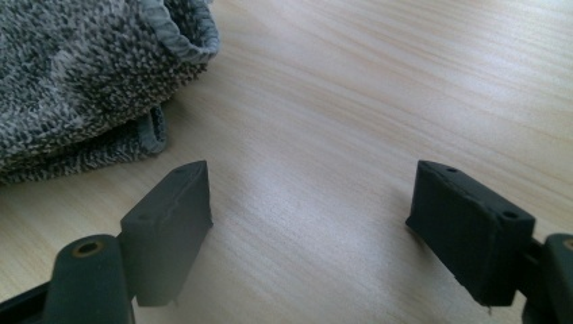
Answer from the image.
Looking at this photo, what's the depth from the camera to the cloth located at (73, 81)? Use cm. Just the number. 7.6
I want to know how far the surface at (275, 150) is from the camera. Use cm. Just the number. 11.9
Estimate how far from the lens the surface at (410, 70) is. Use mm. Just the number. 141
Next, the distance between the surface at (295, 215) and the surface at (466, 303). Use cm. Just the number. 6.1
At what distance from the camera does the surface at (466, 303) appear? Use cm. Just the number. 9.1
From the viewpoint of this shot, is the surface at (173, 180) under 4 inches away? yes
